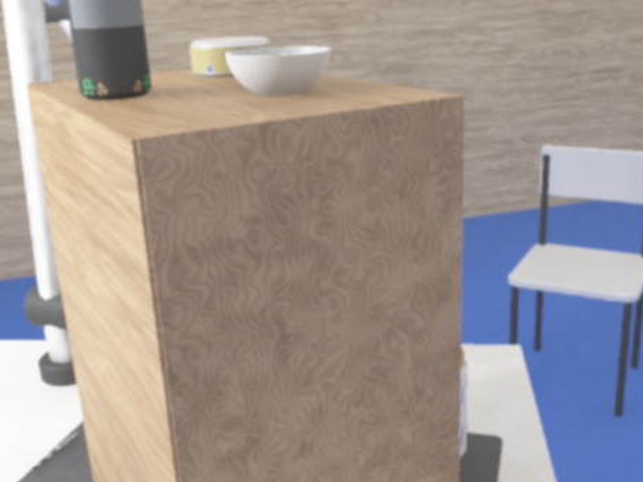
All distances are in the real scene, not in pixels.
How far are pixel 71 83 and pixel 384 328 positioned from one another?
16.69 inches

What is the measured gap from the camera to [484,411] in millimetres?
1102

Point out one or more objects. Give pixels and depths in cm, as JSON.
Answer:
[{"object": "jar", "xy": [106, 17], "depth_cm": 64.0}, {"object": "bowl", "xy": [278, 69], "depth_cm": 62.1}]

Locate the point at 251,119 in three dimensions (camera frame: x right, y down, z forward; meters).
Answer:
(-0.049, -0.086, 0.544)

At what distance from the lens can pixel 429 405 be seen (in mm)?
676

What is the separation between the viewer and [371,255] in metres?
0.602

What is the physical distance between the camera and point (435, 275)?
2.099ft

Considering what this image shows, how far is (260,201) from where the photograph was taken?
1.777 ft

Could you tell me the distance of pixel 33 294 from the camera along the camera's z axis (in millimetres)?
1224

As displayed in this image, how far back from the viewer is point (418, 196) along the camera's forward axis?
609mm

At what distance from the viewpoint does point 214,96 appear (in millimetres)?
665

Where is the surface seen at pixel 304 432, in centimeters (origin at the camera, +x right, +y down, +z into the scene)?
(-1.3, 15.3, 61.4)
